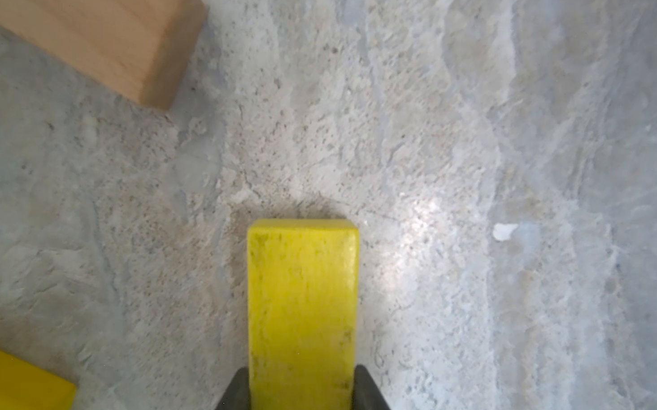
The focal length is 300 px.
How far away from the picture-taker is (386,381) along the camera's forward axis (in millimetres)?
100

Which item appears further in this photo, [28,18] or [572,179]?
[572,179]

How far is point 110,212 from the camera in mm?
82

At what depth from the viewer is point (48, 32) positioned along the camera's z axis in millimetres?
61

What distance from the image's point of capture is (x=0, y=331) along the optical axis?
84mm

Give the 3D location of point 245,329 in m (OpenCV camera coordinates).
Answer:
(-0.026, 0.036, 0.091)

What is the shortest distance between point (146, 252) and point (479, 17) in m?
0.111

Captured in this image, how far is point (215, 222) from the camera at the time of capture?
0.280ft

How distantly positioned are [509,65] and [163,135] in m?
0.097

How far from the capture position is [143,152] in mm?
80

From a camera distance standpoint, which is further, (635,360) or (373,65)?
(635,360)

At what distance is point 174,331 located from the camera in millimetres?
90

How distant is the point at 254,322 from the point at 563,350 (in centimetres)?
10.1

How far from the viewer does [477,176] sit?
0.092 metres

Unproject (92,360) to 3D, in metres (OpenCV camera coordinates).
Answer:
(-0.074, 0.046, 0.088)

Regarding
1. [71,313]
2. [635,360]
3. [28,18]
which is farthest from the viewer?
[635,360]

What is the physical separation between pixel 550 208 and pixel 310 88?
78 millimetres
